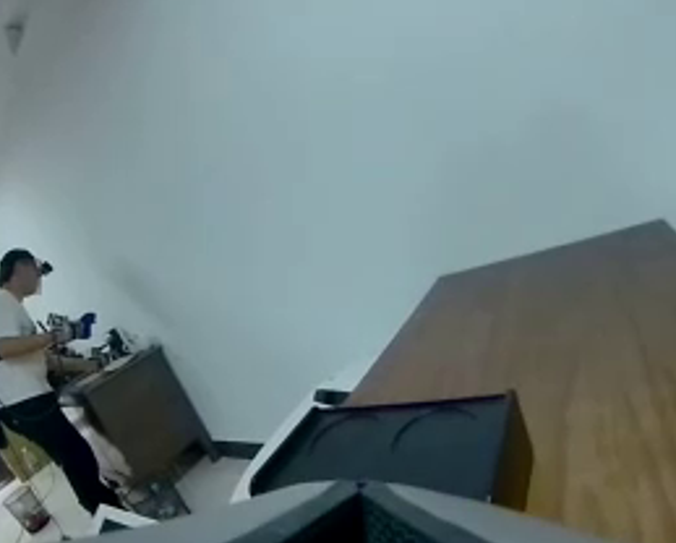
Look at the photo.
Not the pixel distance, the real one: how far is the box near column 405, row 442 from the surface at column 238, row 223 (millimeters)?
1163 millimeters
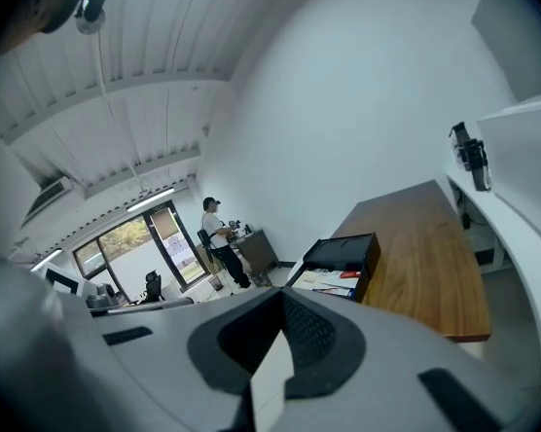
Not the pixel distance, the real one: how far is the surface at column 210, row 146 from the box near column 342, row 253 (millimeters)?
2744 millimeters
